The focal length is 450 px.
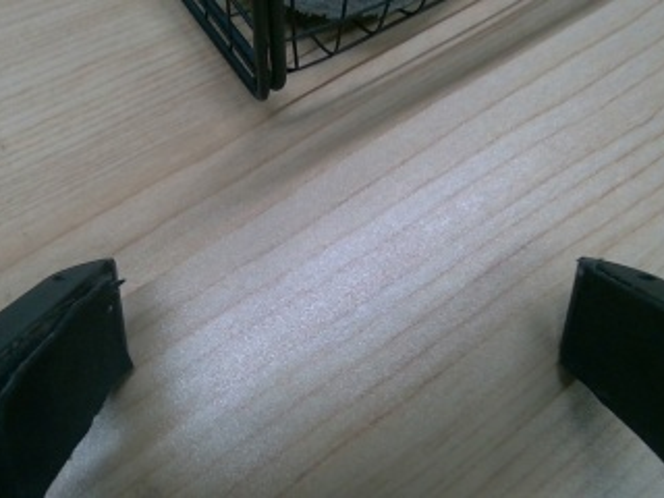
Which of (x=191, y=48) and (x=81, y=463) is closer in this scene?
(x=81, y=463)

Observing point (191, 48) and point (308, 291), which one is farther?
point (191, 48)

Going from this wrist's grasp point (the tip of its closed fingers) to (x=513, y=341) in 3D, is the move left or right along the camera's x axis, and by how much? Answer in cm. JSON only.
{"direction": "right", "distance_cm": 4.0}

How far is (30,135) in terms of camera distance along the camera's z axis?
11.6cm

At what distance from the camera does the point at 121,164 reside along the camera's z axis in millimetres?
114

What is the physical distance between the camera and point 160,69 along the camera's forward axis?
0.414ft

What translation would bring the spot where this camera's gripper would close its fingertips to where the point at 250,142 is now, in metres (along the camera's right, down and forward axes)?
(-0.022, -0.036, 0.005)

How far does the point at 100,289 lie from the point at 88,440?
4.0 centimetres

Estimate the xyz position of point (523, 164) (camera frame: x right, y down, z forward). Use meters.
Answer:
(0.050, -0.022, 0.122)

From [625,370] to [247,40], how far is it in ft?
0.40

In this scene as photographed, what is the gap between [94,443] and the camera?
90 mm

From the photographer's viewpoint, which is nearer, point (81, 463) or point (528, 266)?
point (81, 463)

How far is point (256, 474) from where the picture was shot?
91 mm

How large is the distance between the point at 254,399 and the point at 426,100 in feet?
0.30

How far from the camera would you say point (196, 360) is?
9.8 centimetres

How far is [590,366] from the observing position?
8.5cm

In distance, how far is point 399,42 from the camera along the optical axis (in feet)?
0.44

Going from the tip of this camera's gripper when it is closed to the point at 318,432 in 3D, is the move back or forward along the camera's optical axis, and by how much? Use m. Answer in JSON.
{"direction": "back", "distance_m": 0.019}

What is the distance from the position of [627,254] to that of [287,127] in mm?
90

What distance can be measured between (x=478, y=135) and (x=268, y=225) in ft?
0.20

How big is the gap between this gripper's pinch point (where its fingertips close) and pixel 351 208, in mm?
18

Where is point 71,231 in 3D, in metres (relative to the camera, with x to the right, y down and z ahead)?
(-0.065, -0.004, 0.107)

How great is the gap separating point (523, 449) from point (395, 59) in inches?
4.15

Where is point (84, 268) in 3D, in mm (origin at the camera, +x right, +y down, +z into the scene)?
(-43, 3, 74)

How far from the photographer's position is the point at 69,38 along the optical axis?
0.420 feet
